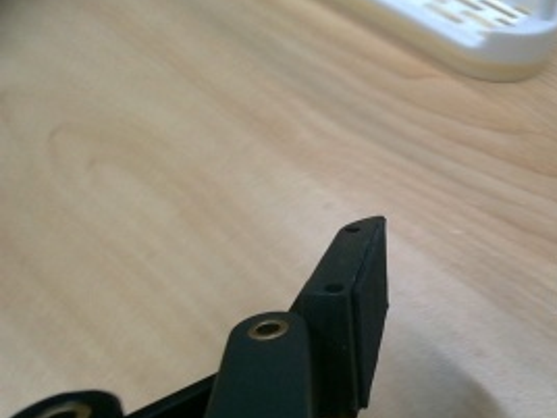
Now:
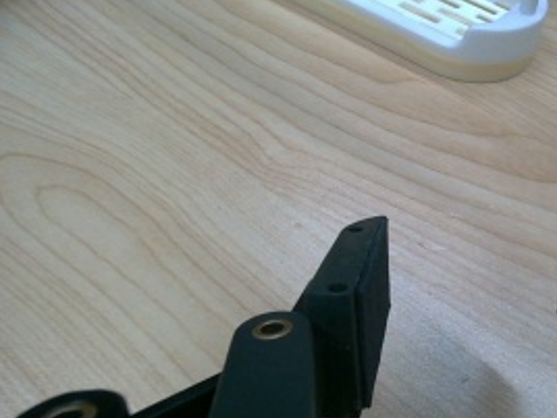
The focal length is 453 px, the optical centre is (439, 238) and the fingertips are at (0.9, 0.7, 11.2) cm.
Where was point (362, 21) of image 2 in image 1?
[390, 19]
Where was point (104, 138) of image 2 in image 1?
[149, 117]
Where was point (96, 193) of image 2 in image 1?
[140, 169]
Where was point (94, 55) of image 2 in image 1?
[141, 36]
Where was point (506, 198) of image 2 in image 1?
[520, 190]
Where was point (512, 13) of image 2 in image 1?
[531, 18]
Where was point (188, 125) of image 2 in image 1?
[226, 108]
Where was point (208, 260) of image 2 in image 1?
[243, 235]
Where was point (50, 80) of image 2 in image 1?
[100, 59]
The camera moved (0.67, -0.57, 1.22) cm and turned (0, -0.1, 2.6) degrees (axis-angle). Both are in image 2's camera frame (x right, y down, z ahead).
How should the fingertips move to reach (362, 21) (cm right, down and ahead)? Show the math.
Same point in image 1: (390, 19)
Lens distortion: small
With the camera's turn undone = (390, 19) rotated by (0, 0.1, -2.6) degrees = (381, 21)
Disparity in x = 381 - 362 = 19 px
Pixels from centre = 381 - 439 = -58 px
Depth = (focal length * move right - pixels from centre * move ahead) / disparity = (453 * 0.67 - (-58) * 1.22) / 19 = (303.51 - (-70.76)) / 19 = 374.27 / 19 = 19.7 cm
Right of the camera = (x - centre x) * depth / focal length = (362 - 439) * 19.7 / 453 = -3.3 cm
Down from the camera = (y - centre y) * depth / focal length = (21 - 238) * 19.7 / 453 = -9.4 cm
Offset = (right, down, depth) - fingertips = (-3.3, -9.4, 19.7) - (0.9, 0.7, 11.2) = (-4.2, -10.1, 8.5) cm
Would closing now pinch that exact spot? no
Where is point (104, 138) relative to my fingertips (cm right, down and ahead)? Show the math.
Same point in image 1: (149, 117)
Lens distortion: small
With the camera's turn undone = (149, 117) rotated by (0, 0.1, -2.6) degrees = (145, 130)
Disparity in x = 145 - 104 = 41 px
Pixels from centre = 145 - 439 = -294 px
Depth = (focal length * move right - pixels from centre * move ahead) / disparity = (453 * 0.67 - (-294) * 1.22) / 41 = (303.51 - (-358.68)) / 41 = 662.19 / 41 = 16.2 cm
Right of the camera = (x - centre x) * depth / focal length = (104 - 439) * 16.2 / 453 = -12.0 cm
Down from the camera = (y - centre y) * depth / focal length = (138 - 238) * 16.2 / 453 = -3.6 cm
Offset = (right, down, depth) - fingertips = (-12.0, -3.6, 16.2) - (0.9, 0.7, 11.2) = (-12.9, -4.3, 5.0) cm
Would closing now pinch that exact spot? no
